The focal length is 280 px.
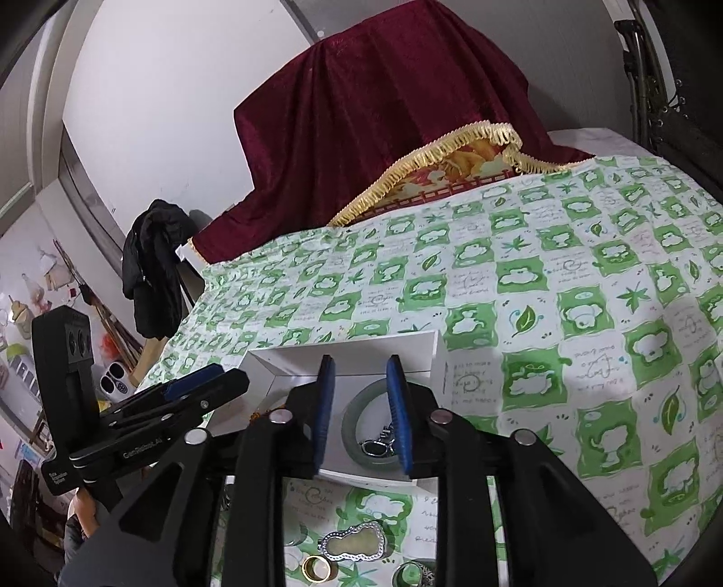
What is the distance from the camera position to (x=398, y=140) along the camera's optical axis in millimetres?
348

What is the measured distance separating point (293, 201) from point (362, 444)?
39.9 centimetres

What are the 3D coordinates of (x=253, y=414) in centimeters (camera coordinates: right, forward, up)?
(-10.0, 23.3, -11.3)

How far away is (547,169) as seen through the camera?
0.31 metres

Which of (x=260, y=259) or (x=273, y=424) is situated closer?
(x=273, y=424)

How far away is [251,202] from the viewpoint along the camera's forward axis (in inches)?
18.15

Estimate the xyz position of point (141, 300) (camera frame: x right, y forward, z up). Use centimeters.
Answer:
(-87.9, 86.4, -1.7)

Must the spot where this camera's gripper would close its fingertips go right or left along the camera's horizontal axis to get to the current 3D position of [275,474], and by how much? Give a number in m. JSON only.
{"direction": "left", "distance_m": 0.021}

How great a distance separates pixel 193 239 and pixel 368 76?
532 mm

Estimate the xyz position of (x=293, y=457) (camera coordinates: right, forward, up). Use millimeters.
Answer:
(-18, 64, -43)

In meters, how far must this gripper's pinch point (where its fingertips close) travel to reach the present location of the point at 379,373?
0.09

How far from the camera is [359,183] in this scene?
0.42 m

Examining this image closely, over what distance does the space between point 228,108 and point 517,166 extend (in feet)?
2.66

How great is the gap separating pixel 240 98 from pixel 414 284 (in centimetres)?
78.6

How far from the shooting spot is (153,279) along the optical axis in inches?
33.73

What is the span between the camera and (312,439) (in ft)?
0.24

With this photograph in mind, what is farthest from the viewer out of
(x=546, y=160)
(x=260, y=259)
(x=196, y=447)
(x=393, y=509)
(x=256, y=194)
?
(x=260, y=259)

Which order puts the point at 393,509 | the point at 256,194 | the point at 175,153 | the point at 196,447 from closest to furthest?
1. the point at 196,447
2. the point at 393,509
3. the point at 256,194
4. the point at 175,153

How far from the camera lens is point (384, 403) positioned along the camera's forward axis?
190 mm

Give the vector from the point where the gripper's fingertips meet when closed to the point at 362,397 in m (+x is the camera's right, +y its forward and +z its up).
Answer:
(0.001, 0.068, -0.039)

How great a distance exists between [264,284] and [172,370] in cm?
24.0

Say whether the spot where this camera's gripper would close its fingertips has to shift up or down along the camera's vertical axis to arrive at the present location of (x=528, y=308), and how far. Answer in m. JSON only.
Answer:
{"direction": "up", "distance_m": 0.027}

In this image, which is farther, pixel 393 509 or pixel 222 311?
pixel 222 311

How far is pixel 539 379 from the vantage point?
0.14 metres

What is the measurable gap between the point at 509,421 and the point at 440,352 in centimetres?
6.3

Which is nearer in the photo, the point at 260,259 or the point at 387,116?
the point at 387,116

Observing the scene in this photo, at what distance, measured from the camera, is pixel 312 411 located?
8.3 centimetres
